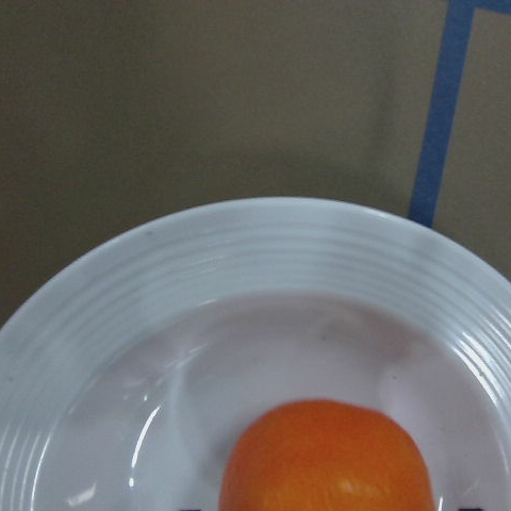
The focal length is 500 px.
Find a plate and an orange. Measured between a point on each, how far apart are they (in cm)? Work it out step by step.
Plate: at (273, 257), depth ≈ 15.2 cm
Orange: at (326, 459), depth ≈ 14.6 cm
Offset in the image plane ≈ 6.2 cm
Depth offset = 15.2 - 14.6 = 0.6 cm
Distance = √(offset in the image plane² + depth offset²) = √(6.2² + 0.6²) = 6.2 cm
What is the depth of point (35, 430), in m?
0.154
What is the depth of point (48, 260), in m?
0.179
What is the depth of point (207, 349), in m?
0.168
